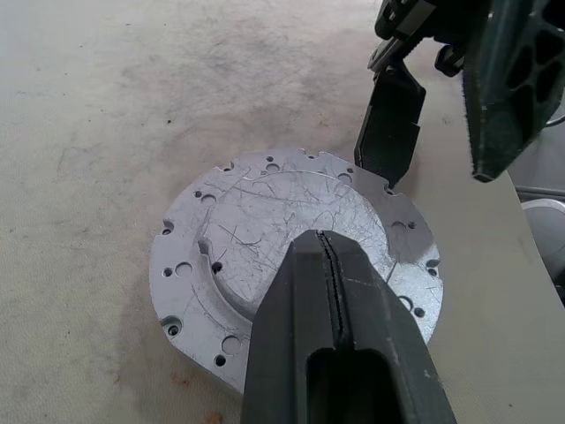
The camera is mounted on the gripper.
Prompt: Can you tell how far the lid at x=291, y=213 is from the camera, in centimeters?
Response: That's 13.1 cm.

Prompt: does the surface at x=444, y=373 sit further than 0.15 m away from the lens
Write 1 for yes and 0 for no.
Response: 0

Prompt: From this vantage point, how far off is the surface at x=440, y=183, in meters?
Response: Depth: 0.163 m.

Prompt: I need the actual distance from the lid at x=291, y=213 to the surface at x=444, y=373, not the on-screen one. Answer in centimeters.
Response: ~7.4 cm

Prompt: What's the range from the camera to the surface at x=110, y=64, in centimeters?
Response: About 21.7 cm.

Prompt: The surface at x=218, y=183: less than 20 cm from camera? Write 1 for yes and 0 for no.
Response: 1

